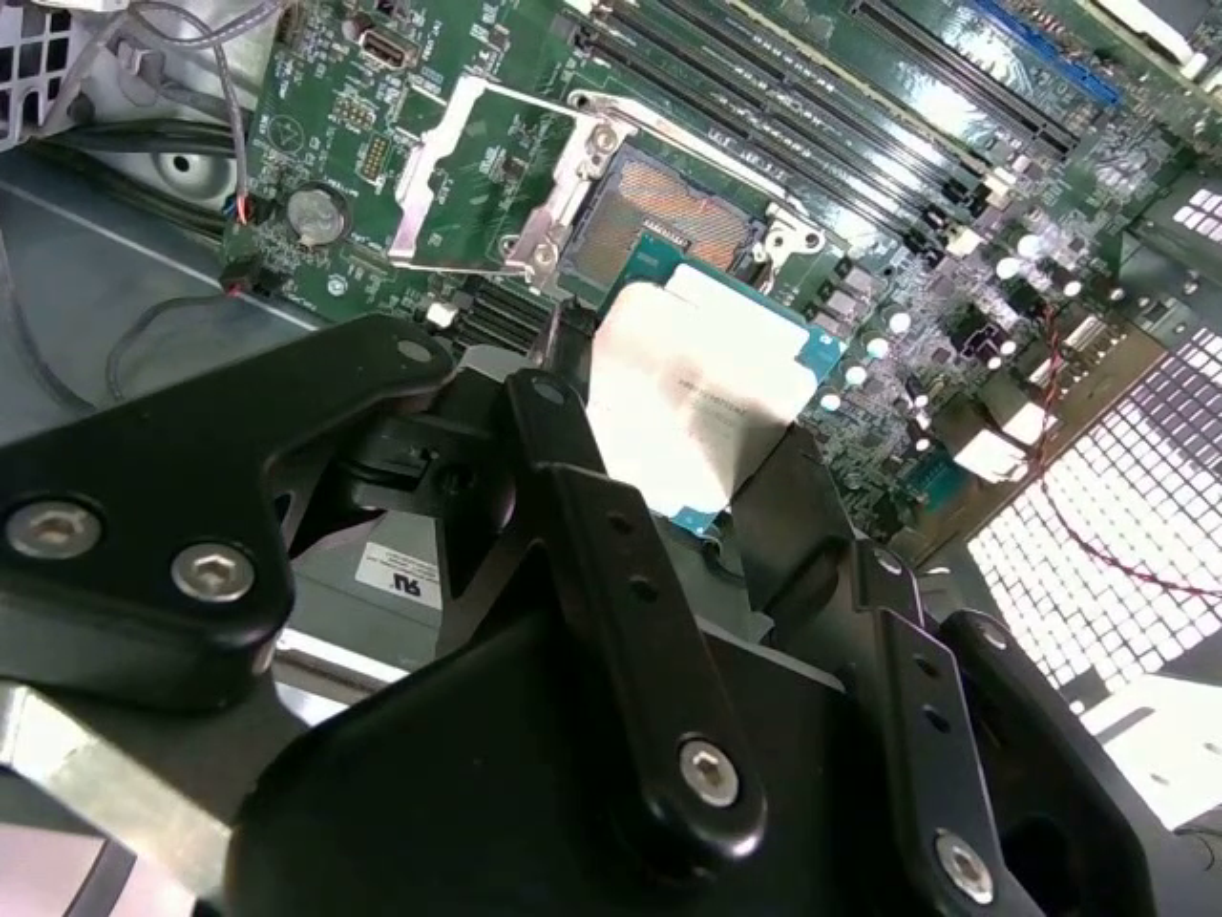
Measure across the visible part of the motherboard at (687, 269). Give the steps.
True size ≈ 32.5 cm
Endpoints: (226, 269), (1117, 269)
Size in the image = 1117 - 226 = 891 px
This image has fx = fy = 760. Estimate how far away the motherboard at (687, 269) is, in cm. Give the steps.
Depth = focal length * true size / size in the image = 760 * 32.5 / 891 = 27.7 cm
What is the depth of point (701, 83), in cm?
24.4
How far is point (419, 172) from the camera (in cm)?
21.3
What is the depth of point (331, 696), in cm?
19.3
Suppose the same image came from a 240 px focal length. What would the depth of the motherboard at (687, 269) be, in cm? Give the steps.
Depth = focal length * true size / size in the image = 240 * 32.5 / 891 = 8.8 cm
